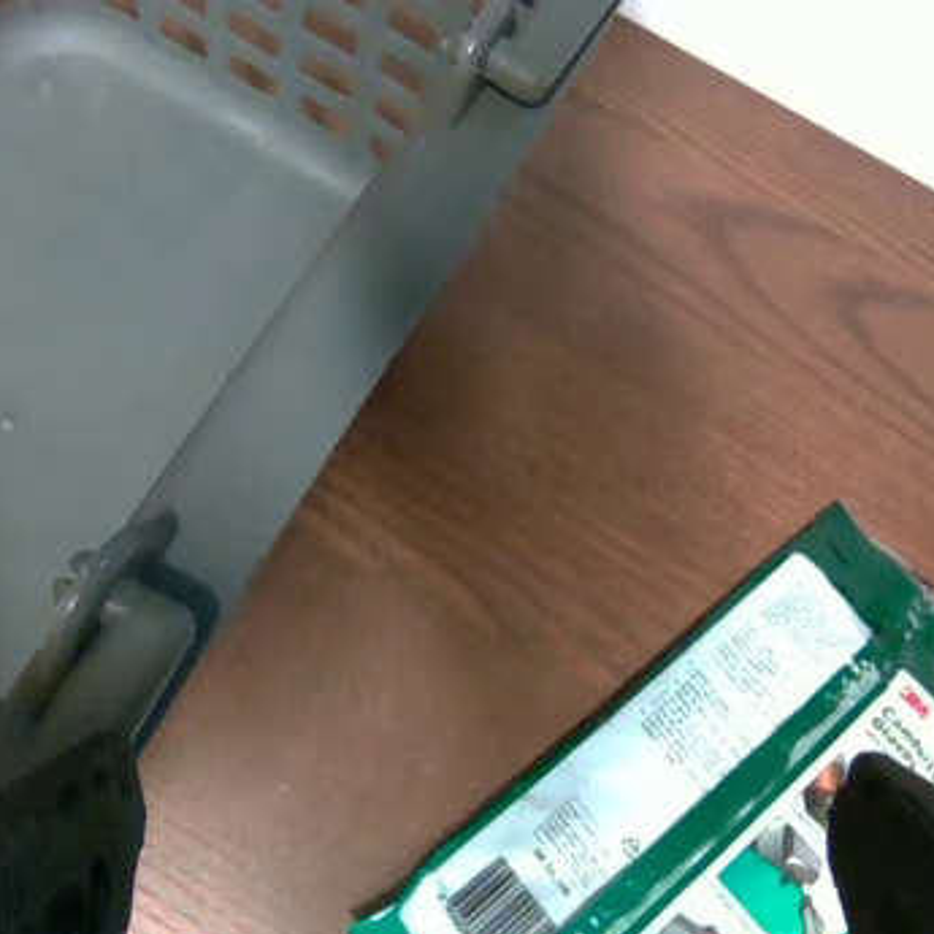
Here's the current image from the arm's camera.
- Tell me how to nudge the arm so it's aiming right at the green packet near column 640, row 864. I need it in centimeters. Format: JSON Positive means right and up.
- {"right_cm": 6.7, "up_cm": -22.3}
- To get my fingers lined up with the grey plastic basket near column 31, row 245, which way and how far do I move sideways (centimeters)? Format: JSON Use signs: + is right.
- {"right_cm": -19.4}
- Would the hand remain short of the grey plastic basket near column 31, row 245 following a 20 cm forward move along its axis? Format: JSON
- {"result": true}
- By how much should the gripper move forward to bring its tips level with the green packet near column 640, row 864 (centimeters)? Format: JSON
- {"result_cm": 18.2}
